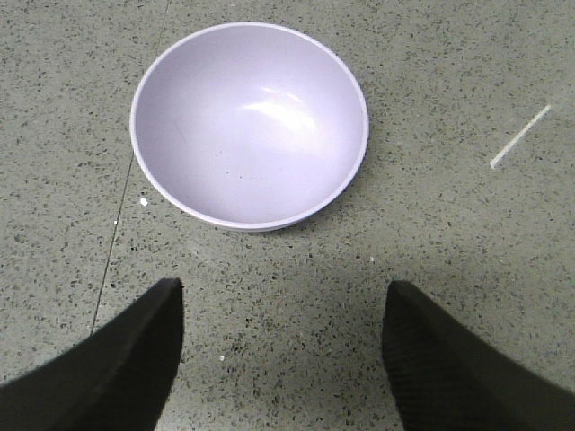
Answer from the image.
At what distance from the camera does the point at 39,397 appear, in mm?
The camera is separated from the point at 39,397 by 65 millimeters.
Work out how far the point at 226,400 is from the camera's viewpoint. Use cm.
Relative to the camera, the point at 226,400 sits at a depth of 24.8 centimeters.
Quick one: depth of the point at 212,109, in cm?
The depth of the point at 212,109 is 29.6 centimeters.
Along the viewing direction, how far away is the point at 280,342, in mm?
The point at 280,342 sits 261 millimeters from the camera.
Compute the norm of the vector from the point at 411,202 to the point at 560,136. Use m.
The estimated distance from the point at 560,136 to the point at 411,202 is 0.130 meters.
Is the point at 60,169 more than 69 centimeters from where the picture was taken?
no
